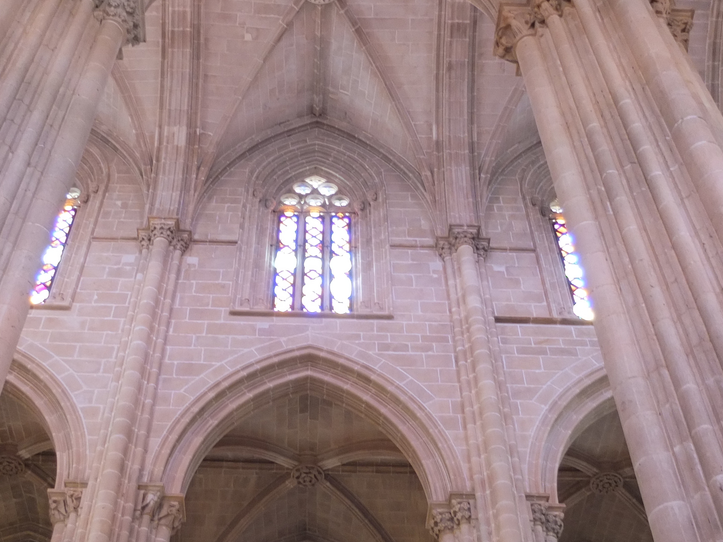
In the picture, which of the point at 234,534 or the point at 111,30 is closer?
the point at 111,30

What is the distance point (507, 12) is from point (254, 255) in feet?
21.1

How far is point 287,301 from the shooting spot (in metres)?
14.1

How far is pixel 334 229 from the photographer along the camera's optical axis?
1570 centimetres

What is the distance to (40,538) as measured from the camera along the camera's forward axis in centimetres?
1523

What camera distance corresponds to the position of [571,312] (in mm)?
13762

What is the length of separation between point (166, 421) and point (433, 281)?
460 cm

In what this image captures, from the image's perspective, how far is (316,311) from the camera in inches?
542

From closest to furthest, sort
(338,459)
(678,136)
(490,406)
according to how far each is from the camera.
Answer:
1. (678,136)
2. (490,406)
3. (338,459)

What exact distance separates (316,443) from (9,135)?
27.3ft

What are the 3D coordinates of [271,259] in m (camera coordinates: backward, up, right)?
(-14.79, 0.17, -1.39)

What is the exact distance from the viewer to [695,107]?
702 cm

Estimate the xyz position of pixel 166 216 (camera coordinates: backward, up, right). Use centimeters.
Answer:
(-1426, 81, -290)

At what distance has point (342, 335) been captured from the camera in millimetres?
13081

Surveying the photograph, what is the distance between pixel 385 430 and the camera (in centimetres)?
1238

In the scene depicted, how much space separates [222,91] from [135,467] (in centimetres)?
737

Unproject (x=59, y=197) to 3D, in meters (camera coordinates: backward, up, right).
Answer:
(-7.04, 0.55, -2.23)

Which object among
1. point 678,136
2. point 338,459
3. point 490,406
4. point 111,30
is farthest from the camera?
point 338,459

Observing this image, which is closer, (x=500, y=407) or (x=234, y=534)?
(x=500, y=407)

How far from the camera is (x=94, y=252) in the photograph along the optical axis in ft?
46.0

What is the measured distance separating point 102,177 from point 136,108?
1.26 meters

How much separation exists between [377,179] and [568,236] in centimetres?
322

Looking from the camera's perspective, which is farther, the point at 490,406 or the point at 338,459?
the point at 338,459
